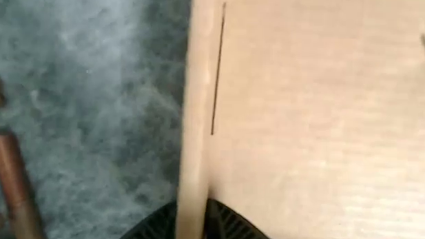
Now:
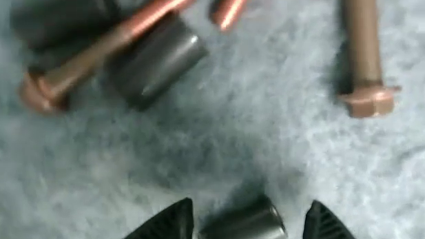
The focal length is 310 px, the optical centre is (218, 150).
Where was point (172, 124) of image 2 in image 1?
out of view
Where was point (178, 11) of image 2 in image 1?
out of view
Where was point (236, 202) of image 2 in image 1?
out of view
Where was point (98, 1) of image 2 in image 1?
out of view
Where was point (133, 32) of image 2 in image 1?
out of view
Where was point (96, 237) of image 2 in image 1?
out of view
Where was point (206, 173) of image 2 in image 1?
out of view
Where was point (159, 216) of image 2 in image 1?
on the gripper
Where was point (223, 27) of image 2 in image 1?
out of view
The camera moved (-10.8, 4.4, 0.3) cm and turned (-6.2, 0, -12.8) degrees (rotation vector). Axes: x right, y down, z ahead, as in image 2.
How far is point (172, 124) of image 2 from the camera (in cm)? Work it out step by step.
In image 1: out of view, so can't triangulate
Depth ≈ 12.4 cm
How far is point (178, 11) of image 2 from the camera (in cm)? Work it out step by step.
In image 1: out of view, so can't triangulate
Depth ≈ 11.2 cm
